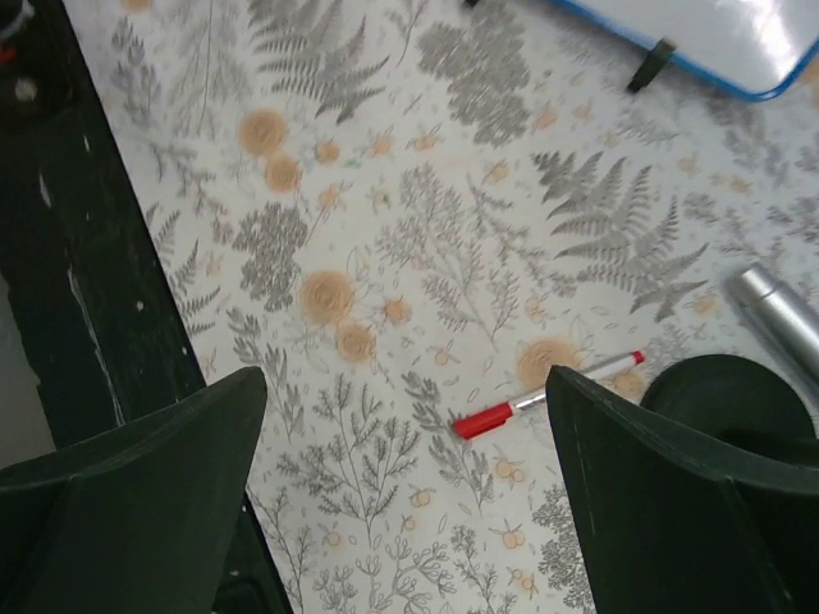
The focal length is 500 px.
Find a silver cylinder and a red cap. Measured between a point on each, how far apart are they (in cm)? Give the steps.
Silver cylinder: pixel (781, 314), depth ≈ 33.1 cm
Red cap: pixel (490, 418), depth ≈ 35.0 cm
Gap across the image ≈ 20.5 cm
Depth gap = 35.0 - 33.1 = 1.9 cm
Total distance = sqrt(gap across the image^2 + depth gap^2) = sqrt(20.5^2 + 1.9^2) = 20.6 cm
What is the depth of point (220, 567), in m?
0.117
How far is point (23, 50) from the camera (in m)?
0.423
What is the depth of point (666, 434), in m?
0.097
